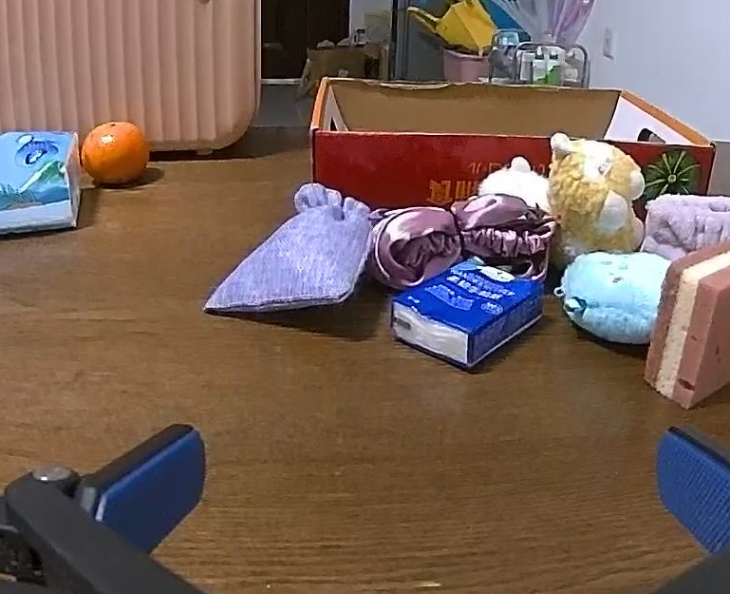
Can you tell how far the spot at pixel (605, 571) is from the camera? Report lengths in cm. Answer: I'd estimate 24 cm.
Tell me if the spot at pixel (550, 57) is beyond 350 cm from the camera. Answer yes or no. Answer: no
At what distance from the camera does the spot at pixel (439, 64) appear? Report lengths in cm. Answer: Roughly 312 cm from the viewpoint.
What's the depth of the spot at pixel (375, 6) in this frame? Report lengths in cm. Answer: Somewhere near 472 cm.
